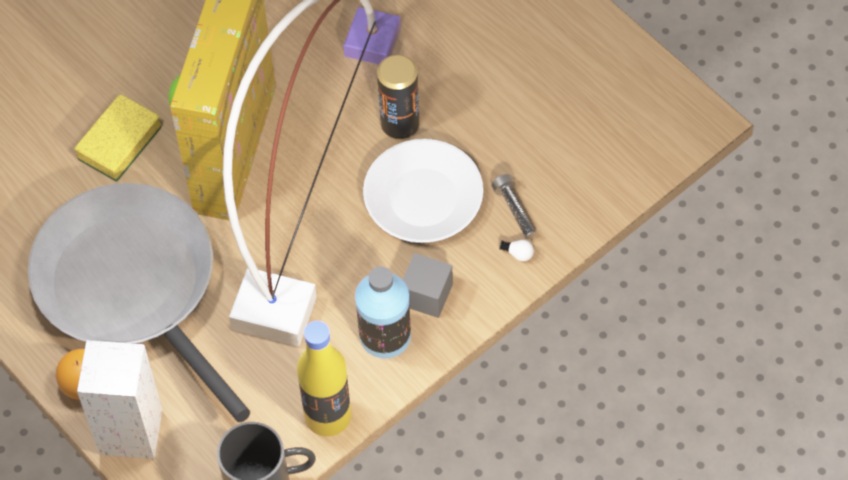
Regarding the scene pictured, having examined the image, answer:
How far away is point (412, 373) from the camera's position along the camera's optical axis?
2931mm

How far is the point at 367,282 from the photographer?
284.5 centimetres

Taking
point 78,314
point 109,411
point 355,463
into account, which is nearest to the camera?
point 109,411

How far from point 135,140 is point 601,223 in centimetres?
63.3

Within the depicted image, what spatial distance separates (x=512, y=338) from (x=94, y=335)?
1.054m

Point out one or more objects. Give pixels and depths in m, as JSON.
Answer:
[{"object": "bolt", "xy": [514, 205], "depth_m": 3.025}, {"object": "can", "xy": [398, 96], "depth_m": 3.005}]

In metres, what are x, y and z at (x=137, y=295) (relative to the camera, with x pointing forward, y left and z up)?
(2.990, 0.374, -0.072)

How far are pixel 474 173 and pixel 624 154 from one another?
20.7 cm

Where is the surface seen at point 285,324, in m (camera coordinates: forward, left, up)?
(2.923, 0.177, -0.108)

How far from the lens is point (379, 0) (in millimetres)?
3216

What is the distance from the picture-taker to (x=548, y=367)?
12.527 feet

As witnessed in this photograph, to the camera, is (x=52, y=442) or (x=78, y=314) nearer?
(x=78, y=314)

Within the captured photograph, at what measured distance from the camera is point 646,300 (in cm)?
387.6

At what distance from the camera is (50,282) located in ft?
9.827

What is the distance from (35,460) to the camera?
147.82 inches

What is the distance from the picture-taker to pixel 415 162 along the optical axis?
3.075 metres

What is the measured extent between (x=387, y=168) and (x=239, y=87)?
0.297 metres

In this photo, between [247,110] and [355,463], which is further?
[355,463]
